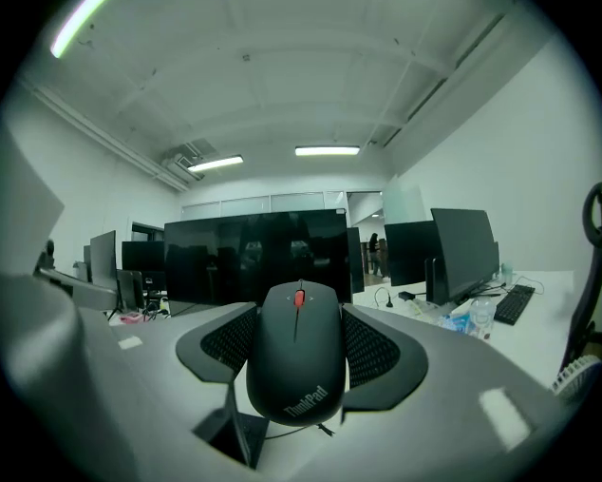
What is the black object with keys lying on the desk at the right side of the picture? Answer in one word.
Keyboard
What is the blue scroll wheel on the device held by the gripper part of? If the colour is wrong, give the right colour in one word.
Red
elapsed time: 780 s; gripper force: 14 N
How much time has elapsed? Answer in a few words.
780 seconds
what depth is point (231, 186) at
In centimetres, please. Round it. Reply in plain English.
It's roughly 296 centimeters from the lens.
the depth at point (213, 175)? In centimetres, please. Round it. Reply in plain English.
Point (213, 175) sits about 296 centimeters away.
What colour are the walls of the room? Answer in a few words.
The walls are white.
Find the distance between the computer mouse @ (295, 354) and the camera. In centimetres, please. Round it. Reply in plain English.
The computer mouse @ (295, 354) sits about 8 centimeters away.
